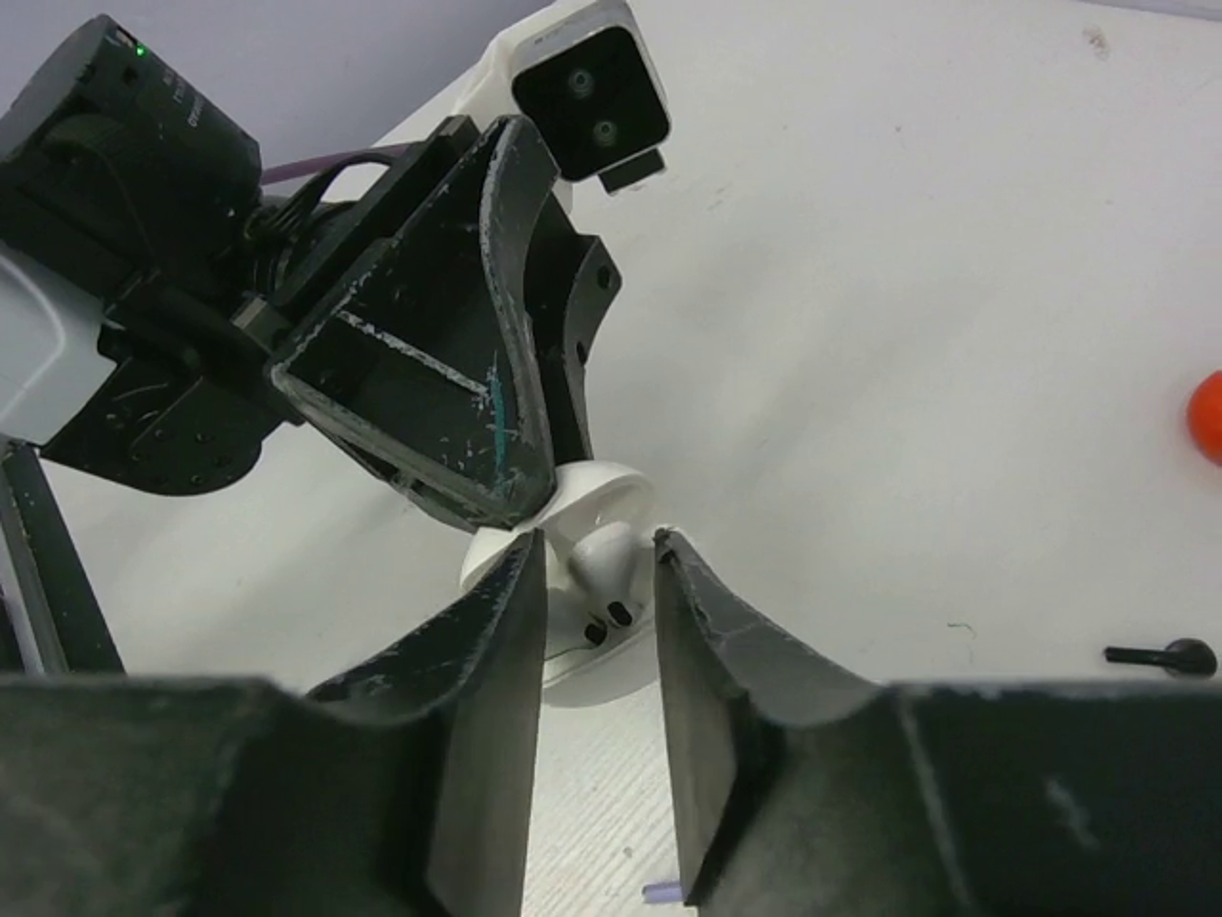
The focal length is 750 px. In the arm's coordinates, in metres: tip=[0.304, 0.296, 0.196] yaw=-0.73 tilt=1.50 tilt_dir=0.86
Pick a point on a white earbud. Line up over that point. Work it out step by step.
White earbud: pixel (608, 570)
Where the gripper would land: (601, 545)
Offset right in the image ≈ 0.002 m
Offset up in the image ≈ -0.006 m
Image right, in the arm's axes = (cos(yaw), sin(yaw)) = (cos(-0.73), sin(-0.73)) = (0.745, -0.667)
Image up, in the arm's axes = (-sin(yaw), cos(yaw)) = (0.667, 0.745)
Move = offset right · image right + offset up · image up = 0.002 · (0.745, -0.667) + (-0.006) · (0.667, 0.745) = (-0.003, -0.006) m
Goal = tip + move = (0.304, 0.296) + (-0.003, -0.006) = (0.301, 0.290) m
Distance to move = √((-0.003)² + (-0.006)²) = 0.007 m
Lined up to begin with (within 0.02 m)? 0.007 < 0.02, so yes
